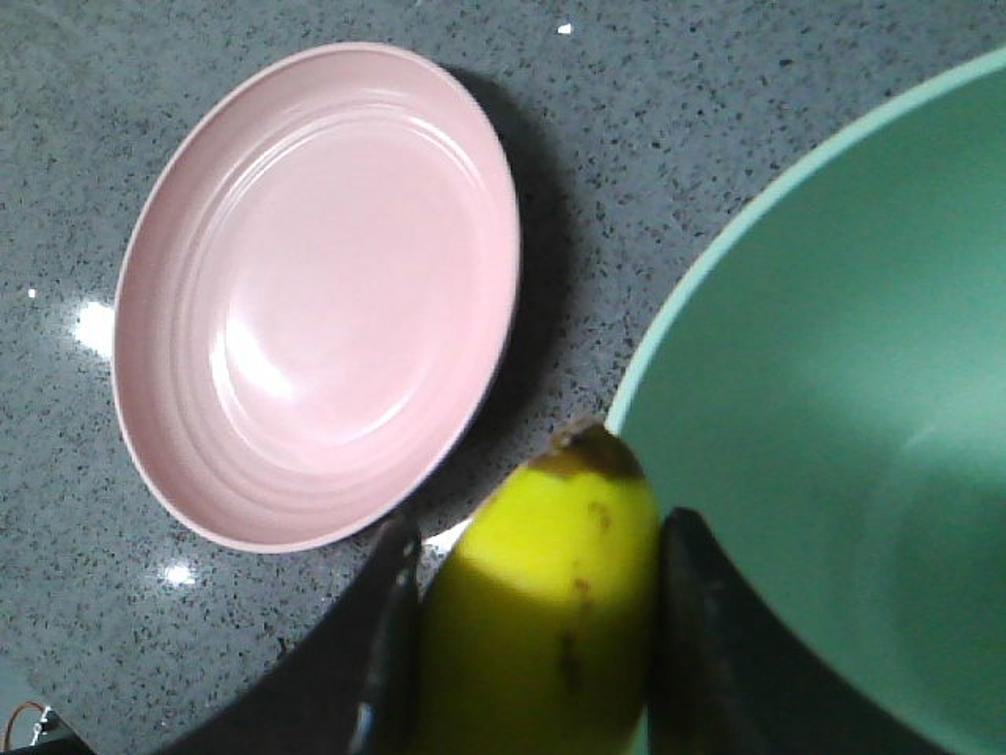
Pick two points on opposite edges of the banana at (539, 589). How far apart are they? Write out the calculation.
Actual size: about 2.8 cm
Edges: (431, 584), (656, 596)
Apparent size = sqrt((656 - 431)^2 + (596 - 584)^2) = 225 px
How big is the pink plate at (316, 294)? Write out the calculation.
Actual size: about 19.1 cm
Edges: (198, 532), (432, 65)
Apparent size = sqrt((432 - 198)^2 + (532 - 65)^2) = 522 px
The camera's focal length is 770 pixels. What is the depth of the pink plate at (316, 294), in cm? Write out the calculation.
Depth = focal length * actual size / apparent size = 770 * 19.1 / 522 = 28.2 cm
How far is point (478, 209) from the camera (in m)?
0.280
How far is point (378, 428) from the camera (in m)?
0.285
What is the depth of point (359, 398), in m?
0.293
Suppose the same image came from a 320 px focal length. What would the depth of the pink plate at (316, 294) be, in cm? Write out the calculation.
Depth = focal length * actual size / apparent size = 320 * 19.1 / 522 = 11.7 cm
